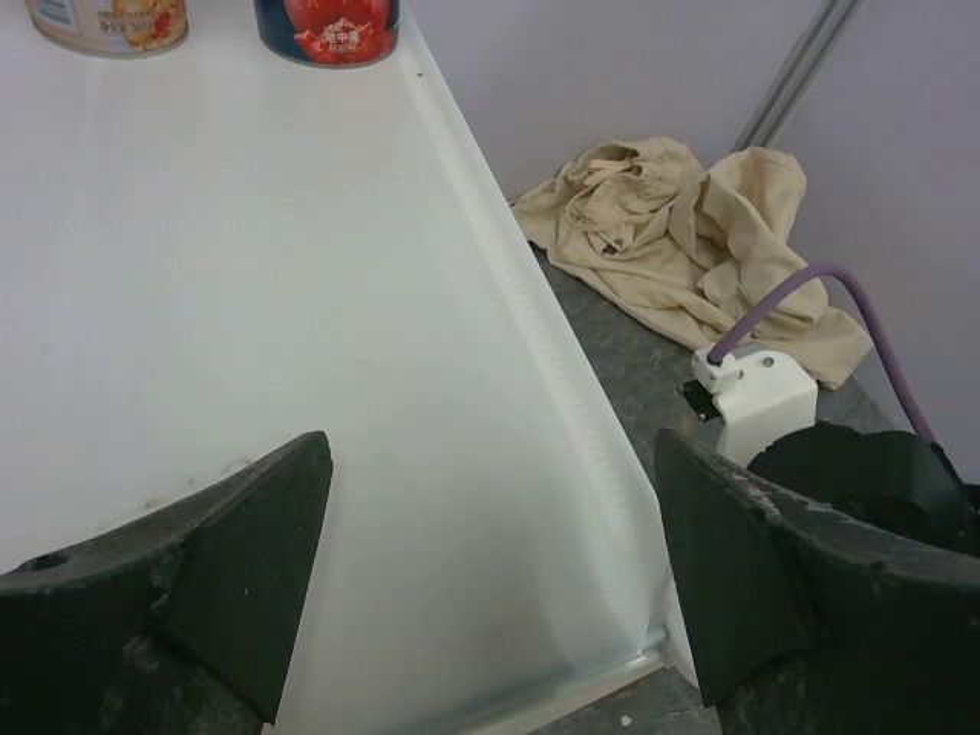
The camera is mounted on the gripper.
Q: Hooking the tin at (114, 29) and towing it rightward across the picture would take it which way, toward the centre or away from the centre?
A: toward the centre
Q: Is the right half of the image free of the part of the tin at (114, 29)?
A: yes
